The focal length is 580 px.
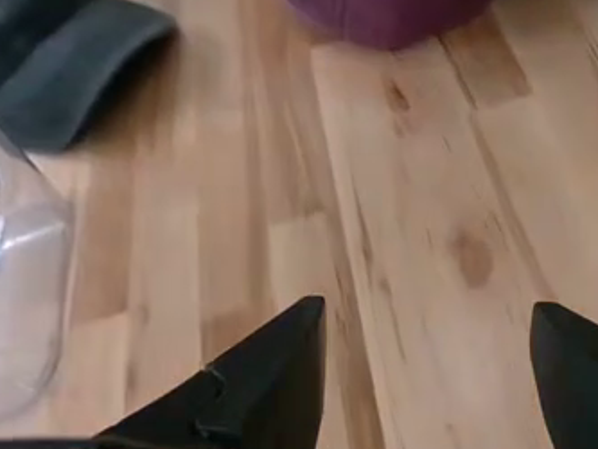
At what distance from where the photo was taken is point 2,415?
34.7 cm

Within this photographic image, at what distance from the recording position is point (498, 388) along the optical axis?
26.1 centimetres

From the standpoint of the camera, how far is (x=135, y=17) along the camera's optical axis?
481mm

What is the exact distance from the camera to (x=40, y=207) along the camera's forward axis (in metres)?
0.393

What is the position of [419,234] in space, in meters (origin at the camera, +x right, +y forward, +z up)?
(0.068, 0.320, -0.006)

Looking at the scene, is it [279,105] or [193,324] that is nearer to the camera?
[193,324]

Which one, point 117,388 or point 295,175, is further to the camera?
point 295,175

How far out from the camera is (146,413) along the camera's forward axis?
0.223 ft

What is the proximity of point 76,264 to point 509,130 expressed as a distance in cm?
28.3

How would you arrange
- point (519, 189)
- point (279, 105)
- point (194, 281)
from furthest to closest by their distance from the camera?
point (279, 105) → point (194, 281) → point (519, 189)

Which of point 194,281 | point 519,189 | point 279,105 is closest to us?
point 519,189

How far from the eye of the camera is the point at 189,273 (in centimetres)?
36.0

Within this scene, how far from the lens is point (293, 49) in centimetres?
44.2

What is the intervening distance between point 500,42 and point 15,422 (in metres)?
0.373

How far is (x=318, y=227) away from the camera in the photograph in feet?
1.137

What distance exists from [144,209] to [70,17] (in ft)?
0.623

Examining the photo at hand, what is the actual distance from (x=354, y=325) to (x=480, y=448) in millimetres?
88

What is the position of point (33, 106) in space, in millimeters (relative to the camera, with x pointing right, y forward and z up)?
(-189, 453, 85)

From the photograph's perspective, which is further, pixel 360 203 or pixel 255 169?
pixel 255 169

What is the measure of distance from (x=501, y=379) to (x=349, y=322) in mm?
84

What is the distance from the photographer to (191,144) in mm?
421

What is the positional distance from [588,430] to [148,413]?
0.192 feet

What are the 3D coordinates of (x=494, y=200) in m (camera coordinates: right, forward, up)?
(0.110, 0.316, 0.014)
